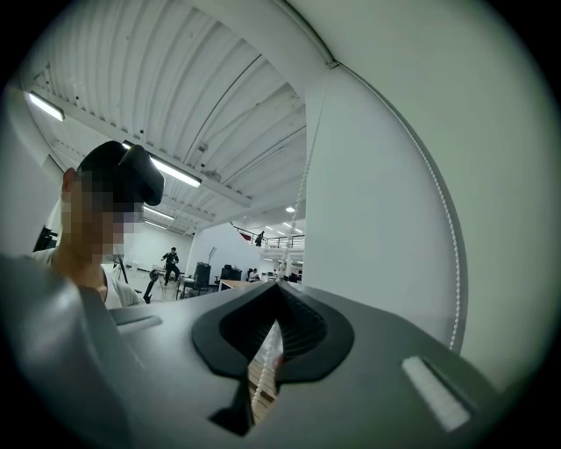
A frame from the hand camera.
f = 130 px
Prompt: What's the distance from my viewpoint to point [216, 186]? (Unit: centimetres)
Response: About 195 centimetres from the camera.

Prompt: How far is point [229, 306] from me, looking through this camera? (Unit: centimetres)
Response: Its depth is about 6 centimetres.

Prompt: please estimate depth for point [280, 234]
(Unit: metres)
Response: Roughly 4.10 metres from the viewpoint.

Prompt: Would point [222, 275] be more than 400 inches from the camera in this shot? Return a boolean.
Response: false

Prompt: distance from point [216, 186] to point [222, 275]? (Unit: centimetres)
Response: Roughly 322 centimetres.

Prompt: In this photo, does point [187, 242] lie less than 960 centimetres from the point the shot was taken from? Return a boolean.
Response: true

